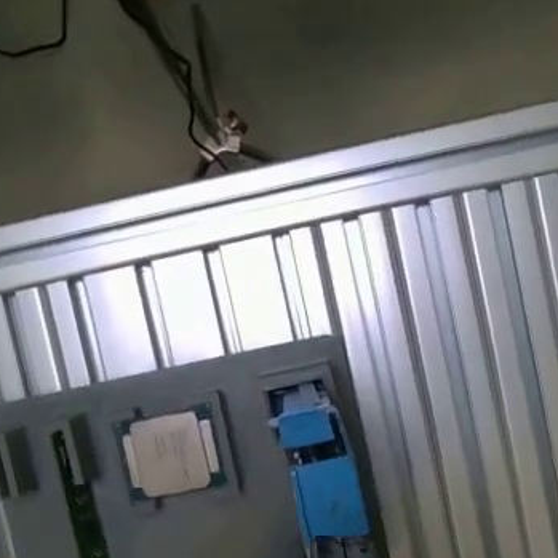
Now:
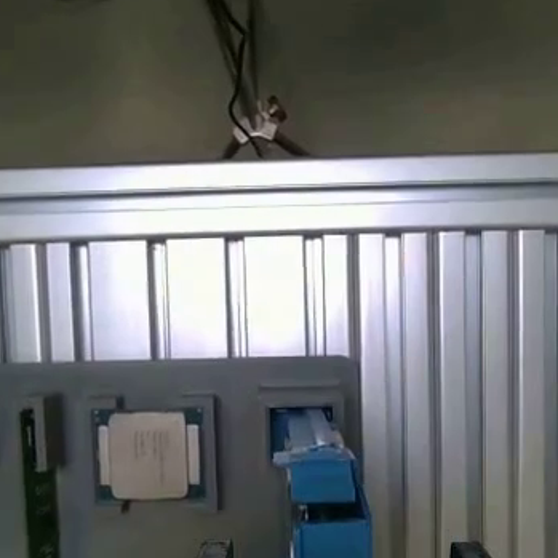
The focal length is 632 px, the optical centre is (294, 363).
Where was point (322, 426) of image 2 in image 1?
[311, 394]
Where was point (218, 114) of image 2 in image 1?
[182, 138]
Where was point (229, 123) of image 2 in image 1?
[193, 145]
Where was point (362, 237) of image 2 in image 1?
[323, 226]
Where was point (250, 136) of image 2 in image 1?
[215, 153]
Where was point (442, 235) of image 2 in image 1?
[394, 211]
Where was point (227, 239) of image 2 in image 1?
[205, 250]
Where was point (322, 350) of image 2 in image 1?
[307, 334]
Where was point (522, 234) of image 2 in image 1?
[466, 196]
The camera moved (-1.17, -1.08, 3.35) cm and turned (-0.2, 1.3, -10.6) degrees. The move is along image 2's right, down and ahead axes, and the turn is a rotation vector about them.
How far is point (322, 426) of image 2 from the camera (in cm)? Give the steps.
Match in image 1: (311, 394)
Lens distortion: small
With the camera's turn undone = (311, 394) rotated by (0.2, -1.3, 10.6) degrees = (291, 393)
Disparity in y = 393 − 426 = -33 px
Pixels from centre = 393 − 363 = 30 px
Depth = (focal length × move down − pixels from centre × move ahead) / disparity = (632 × (-1.08) − 30 × 3.35) / (-33) = (-682.56 − 100.5) / (-33) = -783.06 / (-33) = 23.7 cm
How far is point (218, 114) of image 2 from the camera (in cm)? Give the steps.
Match in image 1: (182, 138)
Lens distortion: small
With the camera's turn undone = (182, 138) rotated by (0.2, -1.3, 10.6) degrees = (211, 117)
Disparity in x = 211 − 218 = -7 px, too small to triangulate
Depth by eye ≈ 110.7 cm
